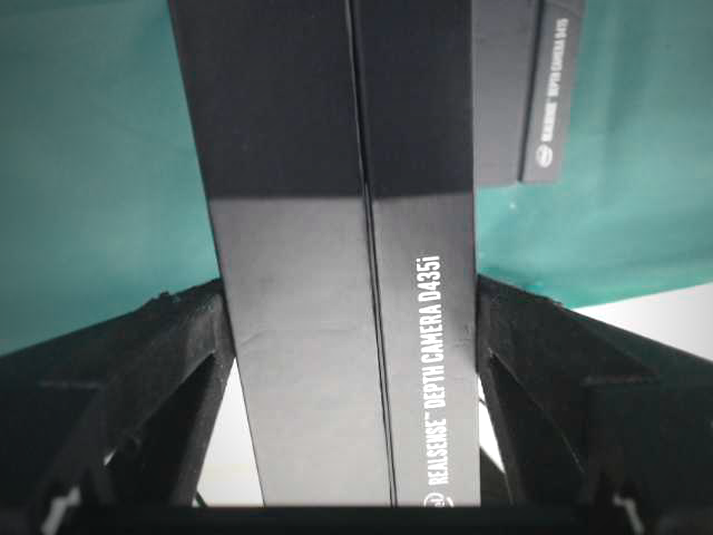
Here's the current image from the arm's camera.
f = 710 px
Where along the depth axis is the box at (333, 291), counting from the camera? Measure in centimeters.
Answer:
approx. 15.2 cm
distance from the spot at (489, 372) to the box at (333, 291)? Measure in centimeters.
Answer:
approx. 3.7 cm
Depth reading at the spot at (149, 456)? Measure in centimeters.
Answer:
approx. 12.8 cm
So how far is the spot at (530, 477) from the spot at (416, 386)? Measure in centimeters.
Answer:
approx. 4.0 cm
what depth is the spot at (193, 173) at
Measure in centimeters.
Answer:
approx. 43.3 cm
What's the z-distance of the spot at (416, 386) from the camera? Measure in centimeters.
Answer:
approx. 16.1 cm
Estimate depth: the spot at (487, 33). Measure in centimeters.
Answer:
approx. 32.2 cm
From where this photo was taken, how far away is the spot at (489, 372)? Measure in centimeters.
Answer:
approx. 15.1 cm
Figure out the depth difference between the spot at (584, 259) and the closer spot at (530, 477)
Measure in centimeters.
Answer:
approx. 37.9 cm
